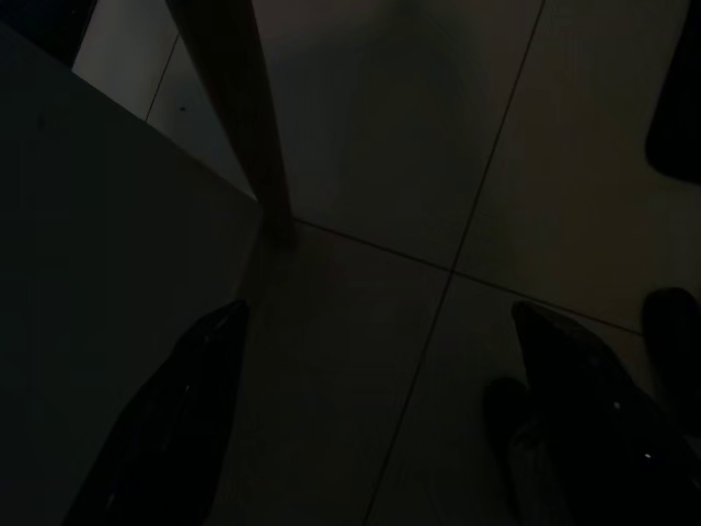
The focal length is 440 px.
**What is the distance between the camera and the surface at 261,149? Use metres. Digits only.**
0.427

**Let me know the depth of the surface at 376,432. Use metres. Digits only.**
0.685

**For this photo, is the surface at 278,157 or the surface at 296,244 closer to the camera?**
surface at 278,157

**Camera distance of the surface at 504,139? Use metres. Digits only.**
0.706

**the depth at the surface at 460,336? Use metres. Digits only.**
0.682

